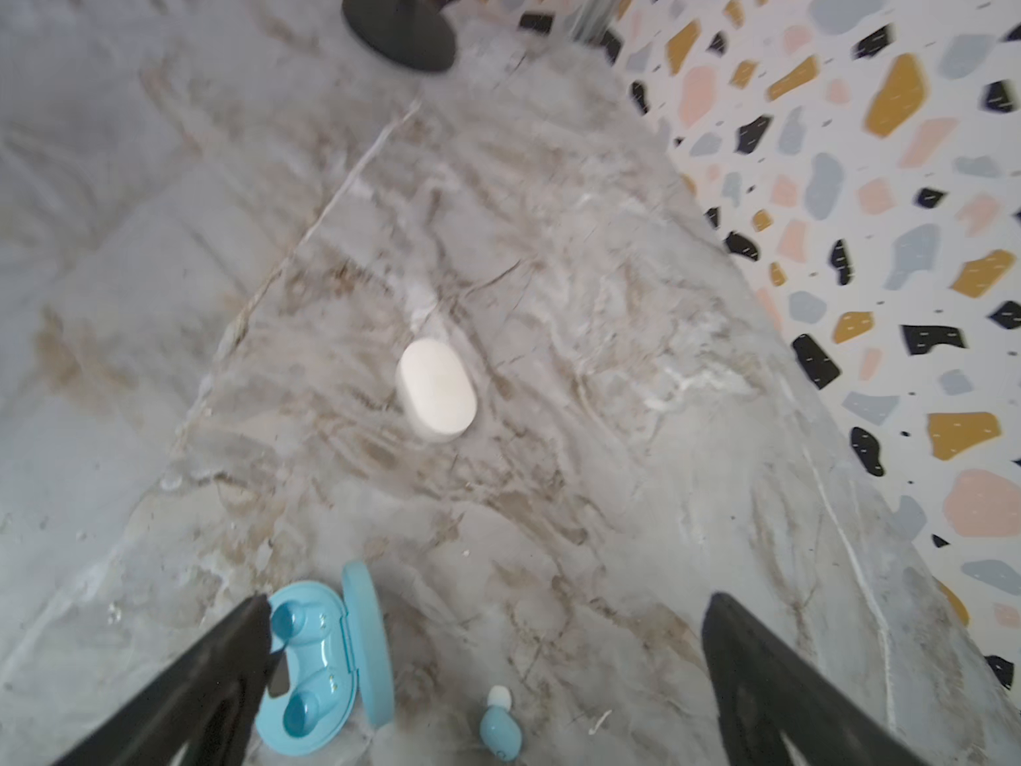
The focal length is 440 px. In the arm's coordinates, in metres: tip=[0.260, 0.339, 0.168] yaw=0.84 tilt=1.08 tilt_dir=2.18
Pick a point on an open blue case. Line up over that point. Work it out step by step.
Open blue case: pixel (321, 659)
Where the gripper would land: (388, 642)
Error right in the picture ≈ -0.022 m
Error up in the picture ≈ -0.005 m
Picture right, in the arm's axes = (cos(yaw), sin(yaw)) = (cos(0.84), sin(0.84)) = (0.667, 0.745)
Picture up, in the arm's axes = (-sin(yaw), cos(yaw)) = (-0.745, 0.667)
Move = error right × picture right + error up × picture up = -0.022 × (0.667, 0.745) + (-0.005) × (-0.745, 0.667) = (-0.011, -0.020) m
Goal = tip + move = (0.260, 0.339) + (-0.011, -0.020) = (0.249, 0.319) m
Distance to move = √((-0.011)² + (-0.020)²) = 0.023 m
Lined up before the move (within 0.02 m)? 0.023 ≥ 0.02, so no
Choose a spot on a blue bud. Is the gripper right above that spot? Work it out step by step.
Blue bud: pixel (497, 725)
Where the gripper would land: (388, 642)
Error right in the picture ≈ 0.064 m
Error up in the picture ≈ -0.028 m
Picture right, in the arm's axes = (cos(yaw), sin(yaw)) = (cos(0.84), sin(0.84)) = (0.667, 0.745)
Picture up, in the arm's axes = (-sin(yaw), cos(yaw)) = (-0.745, 0.667)
Move = error right × picture right + error up × picture up = 0.064 × (0.667, 0.745) + (-0.028) × (-0.745, 0.667) = (0.064, 0.029) m
Goal = tip + move = (0.260, 0.339) + (0.064, 0.029) = (0.324, 0.368) m
Distance to move = √(0.064² + 0.029²) = 0.070 m
Lined up (within 0.02 m)? 0.070 ≥ 0.02, so no
